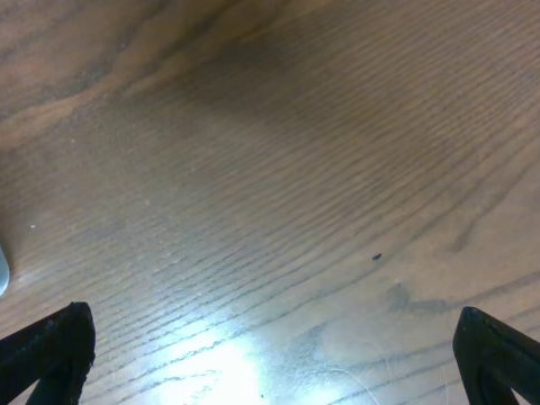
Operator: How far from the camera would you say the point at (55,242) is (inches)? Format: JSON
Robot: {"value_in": 8.6}
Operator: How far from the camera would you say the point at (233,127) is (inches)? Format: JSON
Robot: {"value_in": 8.7}
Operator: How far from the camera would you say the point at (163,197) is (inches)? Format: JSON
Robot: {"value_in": 8.7}
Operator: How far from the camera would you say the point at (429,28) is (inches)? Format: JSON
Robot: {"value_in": 8.9}
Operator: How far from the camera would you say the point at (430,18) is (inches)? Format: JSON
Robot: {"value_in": 8.8}
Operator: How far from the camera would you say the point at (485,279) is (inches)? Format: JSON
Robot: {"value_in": 9.5}
